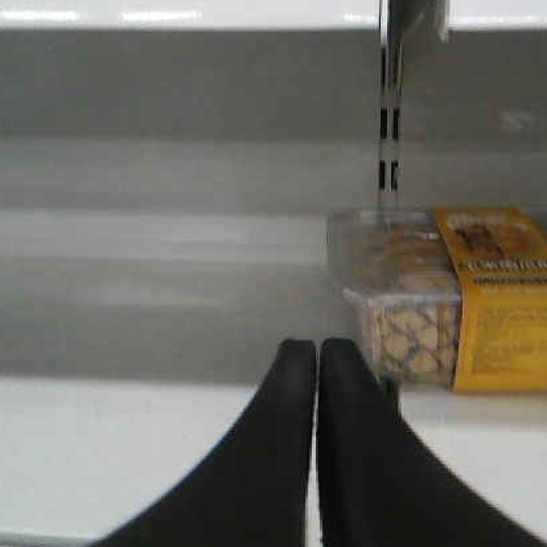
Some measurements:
- gripper lateral delta to the yellow label: Right by 13.2 cm
- the yellow label depth estimate: 41.4 cm
